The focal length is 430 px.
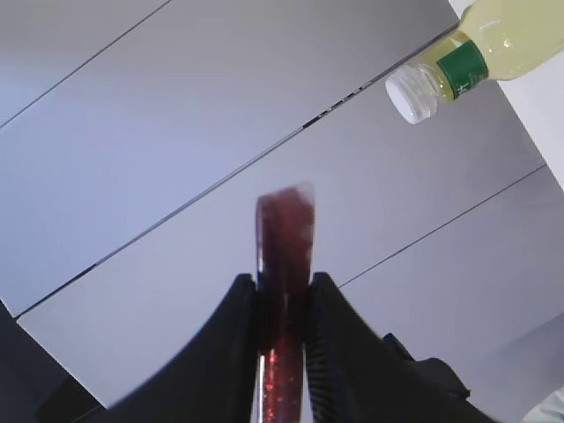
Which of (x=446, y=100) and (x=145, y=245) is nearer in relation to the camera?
(x=446, y=100)

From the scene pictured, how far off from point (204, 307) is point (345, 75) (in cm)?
67.5

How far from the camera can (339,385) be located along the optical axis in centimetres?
7.1

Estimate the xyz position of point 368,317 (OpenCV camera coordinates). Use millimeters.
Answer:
(218, 314, 1114)

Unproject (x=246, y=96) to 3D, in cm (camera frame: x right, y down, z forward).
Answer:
(-8.9, -23.3, 102.0)

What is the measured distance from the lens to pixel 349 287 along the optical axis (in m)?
1.10

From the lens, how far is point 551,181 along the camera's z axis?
3.409ft

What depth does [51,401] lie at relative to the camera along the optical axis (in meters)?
2.18

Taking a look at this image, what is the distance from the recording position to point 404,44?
98.3 centimetres

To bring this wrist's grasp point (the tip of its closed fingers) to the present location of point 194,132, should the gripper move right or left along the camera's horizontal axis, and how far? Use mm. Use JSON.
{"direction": "left", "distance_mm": 214}

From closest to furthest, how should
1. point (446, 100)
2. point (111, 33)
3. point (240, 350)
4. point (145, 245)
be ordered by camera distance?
point (240, 350) → point (446, 100) → point (111, 33) → point (145, 245)

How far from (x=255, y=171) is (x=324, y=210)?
19.5 centimetres

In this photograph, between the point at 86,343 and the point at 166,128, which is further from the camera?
the point at 86,343

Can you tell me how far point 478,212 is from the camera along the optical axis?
1.06 meters

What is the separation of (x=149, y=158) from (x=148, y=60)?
0.748 feet

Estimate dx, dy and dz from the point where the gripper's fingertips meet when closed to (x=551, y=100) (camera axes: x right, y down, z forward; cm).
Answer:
(32.4, -14.0, 40.7)

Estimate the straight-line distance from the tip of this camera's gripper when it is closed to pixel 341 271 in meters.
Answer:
0.99

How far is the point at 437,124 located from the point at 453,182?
14.6 cm

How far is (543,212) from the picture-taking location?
3.460 ft

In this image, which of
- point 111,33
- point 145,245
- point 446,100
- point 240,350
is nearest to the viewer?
point 240,350

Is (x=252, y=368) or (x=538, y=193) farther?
(x=538, y=193)

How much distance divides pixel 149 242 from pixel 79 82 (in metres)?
0.41

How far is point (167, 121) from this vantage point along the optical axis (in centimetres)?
103.7

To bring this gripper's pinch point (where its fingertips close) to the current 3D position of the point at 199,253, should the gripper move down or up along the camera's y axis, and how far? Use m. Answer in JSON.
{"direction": "down", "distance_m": 0.121}

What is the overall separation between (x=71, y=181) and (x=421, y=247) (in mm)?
877

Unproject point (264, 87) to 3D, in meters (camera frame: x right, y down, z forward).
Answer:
(-0.045, -0.252, 1.014)

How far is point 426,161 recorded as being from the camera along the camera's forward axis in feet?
3.39
